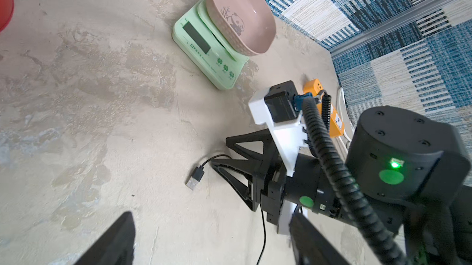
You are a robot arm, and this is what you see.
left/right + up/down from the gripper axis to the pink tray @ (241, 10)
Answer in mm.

right 48mm and up 63mm

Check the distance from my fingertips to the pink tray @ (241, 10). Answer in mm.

356mm

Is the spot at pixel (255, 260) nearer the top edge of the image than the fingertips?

no

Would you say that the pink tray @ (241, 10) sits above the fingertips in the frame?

yes

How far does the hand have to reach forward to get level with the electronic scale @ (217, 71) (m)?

0.257m

